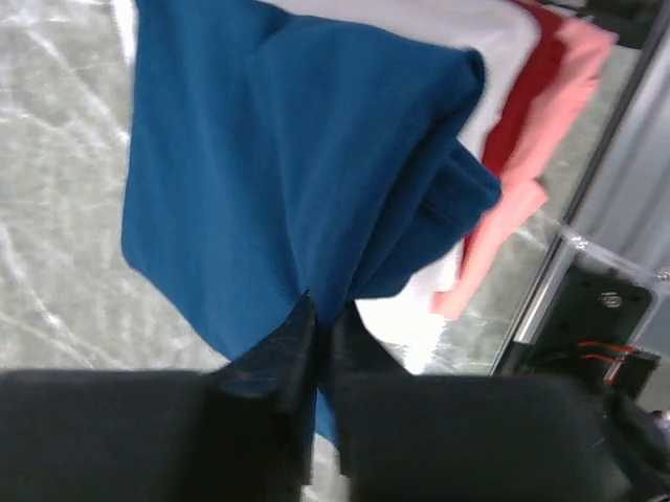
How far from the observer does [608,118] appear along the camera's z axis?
29.2 cm

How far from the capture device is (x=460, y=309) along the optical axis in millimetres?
338

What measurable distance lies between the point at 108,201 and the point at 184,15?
223mm

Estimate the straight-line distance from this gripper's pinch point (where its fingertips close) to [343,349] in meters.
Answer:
0.059

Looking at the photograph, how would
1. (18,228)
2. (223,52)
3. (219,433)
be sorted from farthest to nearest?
(18,228) → (223,52) → (219,433)

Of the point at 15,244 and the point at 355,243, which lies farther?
the point at 15,244

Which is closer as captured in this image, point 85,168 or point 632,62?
point 632,62

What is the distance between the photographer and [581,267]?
32.8cm

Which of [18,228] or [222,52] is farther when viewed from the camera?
[18,228]

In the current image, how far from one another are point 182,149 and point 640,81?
306 millimetres

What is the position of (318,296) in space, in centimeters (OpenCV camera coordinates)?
(-0.7, 1.4, 12.1)

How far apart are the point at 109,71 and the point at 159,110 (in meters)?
0.152

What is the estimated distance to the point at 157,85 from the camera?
0.224 m

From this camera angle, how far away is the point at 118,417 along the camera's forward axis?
3.2cm

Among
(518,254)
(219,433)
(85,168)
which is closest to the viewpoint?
(219,433)

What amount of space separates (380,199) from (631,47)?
276 mm

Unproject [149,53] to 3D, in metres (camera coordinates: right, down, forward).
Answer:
(-0.105, -0.106, 0.221)

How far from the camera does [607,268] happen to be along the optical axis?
0.325m

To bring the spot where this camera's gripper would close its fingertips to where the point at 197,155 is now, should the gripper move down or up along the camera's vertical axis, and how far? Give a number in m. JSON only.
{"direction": "up", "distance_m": 0.070}

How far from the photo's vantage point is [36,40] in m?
0.332

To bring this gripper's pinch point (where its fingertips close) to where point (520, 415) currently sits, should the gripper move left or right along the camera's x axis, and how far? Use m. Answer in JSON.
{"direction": "right", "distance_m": 0.019}

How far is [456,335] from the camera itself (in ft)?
1.197

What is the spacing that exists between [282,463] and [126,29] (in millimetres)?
360

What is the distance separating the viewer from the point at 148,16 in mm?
218

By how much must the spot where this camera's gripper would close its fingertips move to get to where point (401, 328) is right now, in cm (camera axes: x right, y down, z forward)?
(4.7, 3.9, 14.8)

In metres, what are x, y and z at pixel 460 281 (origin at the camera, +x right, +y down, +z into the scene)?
(0.090, 0.025, 0.318)

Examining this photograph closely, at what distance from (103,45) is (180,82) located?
0.167 meters
